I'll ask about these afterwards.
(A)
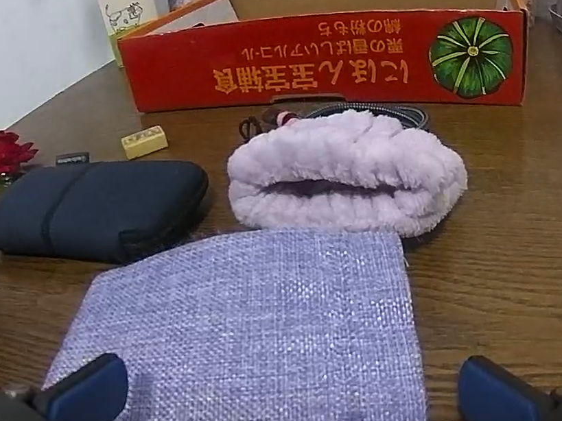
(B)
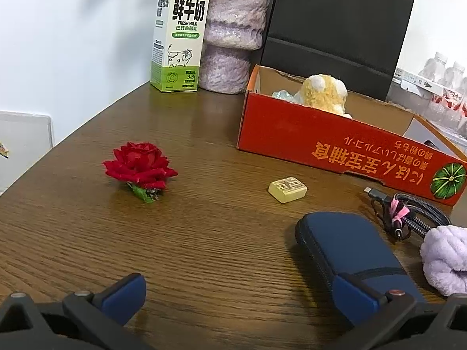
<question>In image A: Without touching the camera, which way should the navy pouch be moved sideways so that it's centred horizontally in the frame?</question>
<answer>Right.</answer>
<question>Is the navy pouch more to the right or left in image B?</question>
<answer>Right.</answer>
